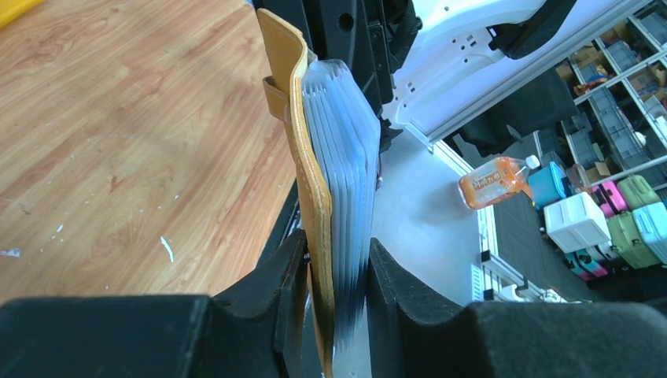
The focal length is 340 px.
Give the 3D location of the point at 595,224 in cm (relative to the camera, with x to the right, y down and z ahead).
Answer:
(257.5, 31.5, 337.5)

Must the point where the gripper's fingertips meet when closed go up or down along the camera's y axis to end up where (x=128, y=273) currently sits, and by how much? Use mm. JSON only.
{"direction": "down", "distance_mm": 71}

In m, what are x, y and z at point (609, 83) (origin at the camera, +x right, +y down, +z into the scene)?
(3.622, -1.466, 4.494)

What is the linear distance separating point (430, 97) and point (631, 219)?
4.169 metres

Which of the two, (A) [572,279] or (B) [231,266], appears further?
(A) [572,279]

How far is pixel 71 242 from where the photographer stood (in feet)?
1.158

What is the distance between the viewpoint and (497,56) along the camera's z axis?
46.3cm

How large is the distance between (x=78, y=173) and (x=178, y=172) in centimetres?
11.0

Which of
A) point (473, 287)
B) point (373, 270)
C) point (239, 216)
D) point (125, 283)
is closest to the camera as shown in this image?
point (373, 270)

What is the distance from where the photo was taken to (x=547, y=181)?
4.037 meters

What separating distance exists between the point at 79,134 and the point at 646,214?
15.061ft

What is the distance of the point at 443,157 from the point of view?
0.984m

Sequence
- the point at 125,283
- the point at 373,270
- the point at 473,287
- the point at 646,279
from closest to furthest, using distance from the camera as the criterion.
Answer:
the point at 373,270 < the point at 125,283 < the point at 473,287 < the point at 646,279

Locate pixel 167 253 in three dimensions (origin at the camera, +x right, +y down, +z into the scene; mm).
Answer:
(-207, 74, 408)

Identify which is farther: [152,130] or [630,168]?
[630,168]

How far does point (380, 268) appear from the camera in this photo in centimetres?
9.8

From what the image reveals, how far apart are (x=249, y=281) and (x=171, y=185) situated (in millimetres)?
412

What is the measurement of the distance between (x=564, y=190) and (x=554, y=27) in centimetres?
428.7

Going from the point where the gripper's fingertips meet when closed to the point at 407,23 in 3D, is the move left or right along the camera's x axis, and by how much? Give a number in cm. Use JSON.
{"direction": "right", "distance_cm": 6.1}

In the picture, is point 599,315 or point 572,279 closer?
point 599,315

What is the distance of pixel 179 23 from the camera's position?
22.82 inches

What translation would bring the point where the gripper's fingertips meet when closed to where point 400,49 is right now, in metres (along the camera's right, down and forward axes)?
(0.057, -0.150, 0.162)

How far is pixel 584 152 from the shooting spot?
4.503m

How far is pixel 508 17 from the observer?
0.379 meters

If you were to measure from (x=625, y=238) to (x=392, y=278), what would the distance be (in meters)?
4.486

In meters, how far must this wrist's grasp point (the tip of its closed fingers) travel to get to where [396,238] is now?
0.559

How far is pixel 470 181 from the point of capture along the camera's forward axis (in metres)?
0.917
